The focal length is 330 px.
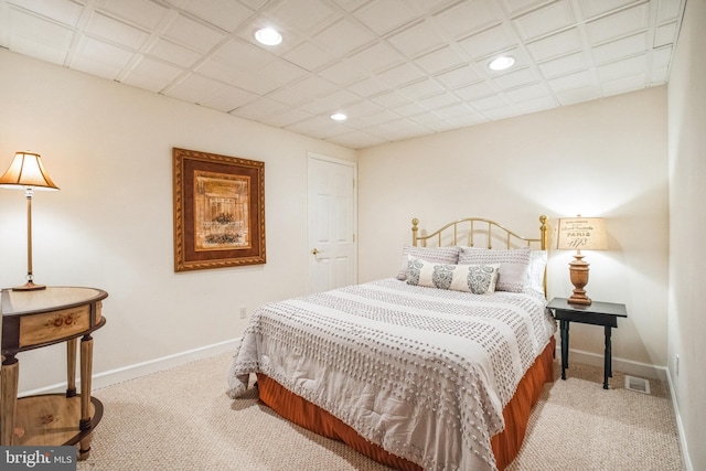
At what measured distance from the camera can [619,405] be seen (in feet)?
7.45

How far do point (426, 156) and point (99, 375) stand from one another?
3.80 meters

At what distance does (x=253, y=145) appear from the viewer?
3541 mm

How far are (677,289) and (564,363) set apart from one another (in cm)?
100

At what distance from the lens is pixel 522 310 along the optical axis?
2326 millimetres

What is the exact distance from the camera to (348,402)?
1781 millimetres

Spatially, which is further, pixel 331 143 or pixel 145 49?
pixel 331 143

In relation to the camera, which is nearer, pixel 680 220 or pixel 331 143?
pixel 680 220

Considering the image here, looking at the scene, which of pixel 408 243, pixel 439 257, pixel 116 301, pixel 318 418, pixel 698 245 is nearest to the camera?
pixel 698 245

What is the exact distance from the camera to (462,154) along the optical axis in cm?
377

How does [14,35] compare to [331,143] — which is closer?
[14,35]

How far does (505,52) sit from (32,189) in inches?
124

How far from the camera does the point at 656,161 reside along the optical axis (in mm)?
2662

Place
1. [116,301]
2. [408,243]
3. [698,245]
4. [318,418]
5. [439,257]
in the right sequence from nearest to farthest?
[698,245] < [318,418] < [116,301] < [439,257] < [408,243]

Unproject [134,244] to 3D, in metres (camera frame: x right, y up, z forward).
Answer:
(-1.80, -0.07, 2.75)

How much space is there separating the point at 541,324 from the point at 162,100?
3.55 meters

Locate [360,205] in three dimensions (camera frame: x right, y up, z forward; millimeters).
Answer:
(102, 423, 4758)

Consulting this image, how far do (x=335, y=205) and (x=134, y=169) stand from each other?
2.33 metres

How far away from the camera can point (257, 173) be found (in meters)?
3.54

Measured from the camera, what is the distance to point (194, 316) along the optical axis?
3.13m

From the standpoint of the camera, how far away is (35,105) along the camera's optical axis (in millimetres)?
2289

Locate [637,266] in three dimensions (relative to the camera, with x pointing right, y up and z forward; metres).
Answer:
(2.35, -0.26, 2.77)

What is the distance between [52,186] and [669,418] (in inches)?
160
